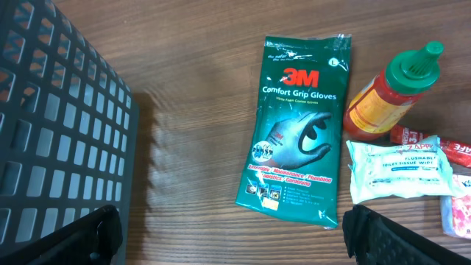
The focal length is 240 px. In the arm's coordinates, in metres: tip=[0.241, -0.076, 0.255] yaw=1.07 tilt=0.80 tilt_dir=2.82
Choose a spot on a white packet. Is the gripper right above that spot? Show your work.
White packet: pixel (406, 171)
Going straight down, the gripper lands at: (268, 216)
Gap right in the image ~ 0.175 m
Gap up in the image ~ 0.053 m
Image right, in the arm's axes = (cos(yaw), sin(yaw)) = (cos(1.07), sin(1.07)) = (0.480, 0.877)
Image up, in the arm's axes = (-sin(yaw), cos(yaw)) = (-0.877, 0.480)
Move = gap right * image right + gap up * image up = 0.175 * (0.480, 0.877) + 0.053 * (-0.877, 0.480) = (0.038, 0.179) m
Goal = tip + move = (0.241, -0.076) + (0.038, 0.179) = (0.279, 0.103) m
Distance to move = sqrt(0.038**2 + 0.179**2) = 0.183 m
Lined up (within 0.02 m)? 0.183 >= 0.02, so no
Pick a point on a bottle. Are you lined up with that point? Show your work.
Bottle: pixel (381, 103)
Going straight down, the gripper lands at: (268, 216)
Gap right in the image ~ 0.129 m
Gap up in the image ~ 0.114 m
Image right, in the arm's axes = (cos(yaw), sin(yaw)) = (cos(1.07), sin(1.07)) = (0.480, 0.877)
Image up, in the arm's axes = (-sin(yaw), cos(yaw)) = (-0.877, 0.480)
Move = gap right * image right + gap up * image up = 0.129 * (0.480, 0.877) + 0.114 * (-0.877, 0.480) = (-0.038, 0.168) m
Goal = tip + move = (0.241, -0.076) + (-0.038, 0.168) = (0.203, 0.092) m
Distance to move = sqrt((-0.038)**2 + 0.168**2) = 0.172 m
Lined up (within 0.02 m)? 0.172 >= 0.02, so no
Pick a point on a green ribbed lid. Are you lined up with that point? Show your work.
Green ribbed lid: pixel (413, 70)
Going straight down, the gripper lands at: (268, 216)
Gap right in the image ~ 0.140 m
Gap up in the image ~ 0.123 m
Image right, in the arm's axes = (cos(yaw), sin(yaw)) = (cos(1.07), sin(1.07)) = (0.480, 0.877)
Image up, in the arm's axes = (-sin(yaw), cos(yaw)) = (-0.877, 0.480)
Move = gap right * image right + gap up * image up = 0.140 * (0.480, 0.877) + 0.123 * (-0.877, 0.480) = (-0.041, 0.182) m
Goal = tip + move = (0.241, -0.076) + (-0.041, 0.182) = (0.200, 0.106) m
Distance to move = sqrt((-0.041)**2 + 0.182**2) = 0.187 m
Lined up (within 0.02 m)? 0.187 >= 0.02, so no
